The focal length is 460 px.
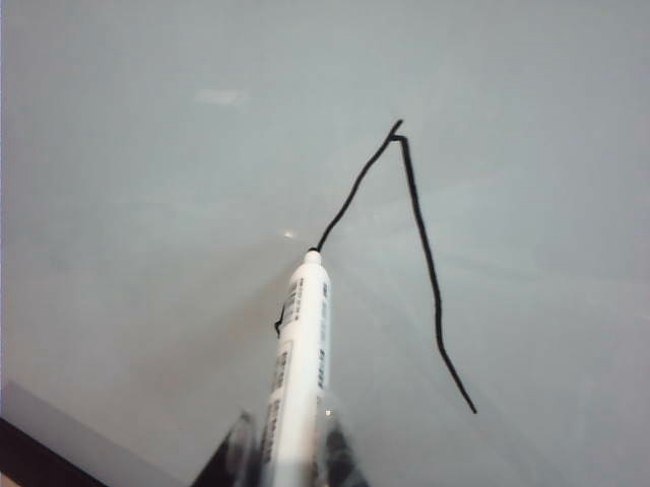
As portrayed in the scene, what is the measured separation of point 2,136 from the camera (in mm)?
301
